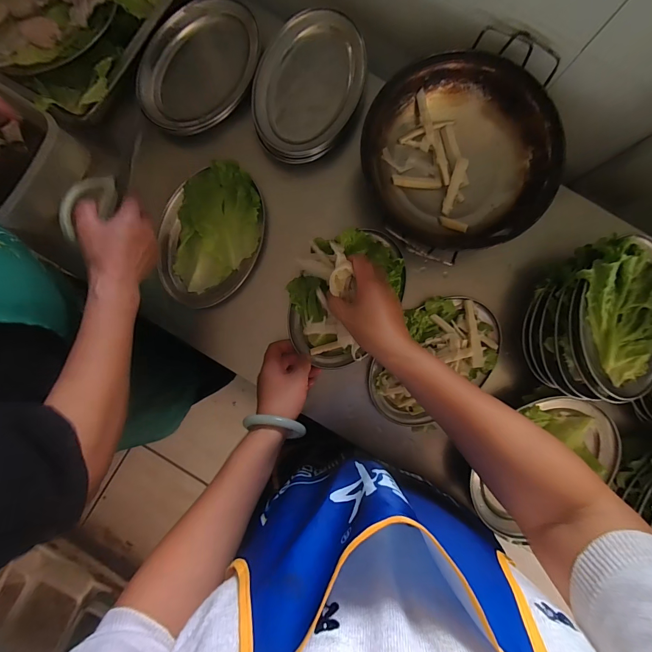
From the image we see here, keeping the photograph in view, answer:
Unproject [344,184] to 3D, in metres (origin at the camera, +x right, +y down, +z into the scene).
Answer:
(0.030, -0.231, 0.543)

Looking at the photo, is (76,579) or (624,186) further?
(76,579)

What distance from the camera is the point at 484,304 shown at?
1.678 feet

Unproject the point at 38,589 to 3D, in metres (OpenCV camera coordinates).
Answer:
(-0.866, 0.794, 1.064)

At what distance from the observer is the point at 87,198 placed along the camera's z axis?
1.295ft

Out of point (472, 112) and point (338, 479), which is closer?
point (338, 479)

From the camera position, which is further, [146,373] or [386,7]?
[146,373]

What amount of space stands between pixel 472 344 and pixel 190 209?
456mm

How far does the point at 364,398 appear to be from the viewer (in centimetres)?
51.1

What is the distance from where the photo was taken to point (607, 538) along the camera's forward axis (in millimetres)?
251

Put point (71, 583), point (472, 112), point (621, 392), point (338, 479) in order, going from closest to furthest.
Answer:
point (338, 479) < point (621, 392) < point (472, 112) < point (71, 583)

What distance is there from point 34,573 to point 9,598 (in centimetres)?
12.0

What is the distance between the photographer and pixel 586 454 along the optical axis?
0.452m

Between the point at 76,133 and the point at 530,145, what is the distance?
0.625 m

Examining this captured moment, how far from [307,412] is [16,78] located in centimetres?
62.7

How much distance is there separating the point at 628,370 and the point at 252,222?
0.540 meters

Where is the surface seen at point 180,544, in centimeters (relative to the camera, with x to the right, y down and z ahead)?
(-13.7, 20.5, 32.8)

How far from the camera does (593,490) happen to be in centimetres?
28.4

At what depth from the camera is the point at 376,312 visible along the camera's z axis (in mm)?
390

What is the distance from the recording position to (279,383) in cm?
42.4

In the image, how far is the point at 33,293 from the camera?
357 millimetres

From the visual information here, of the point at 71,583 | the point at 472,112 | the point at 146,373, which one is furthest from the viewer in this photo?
the point at 71,583

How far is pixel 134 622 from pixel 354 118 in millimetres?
620
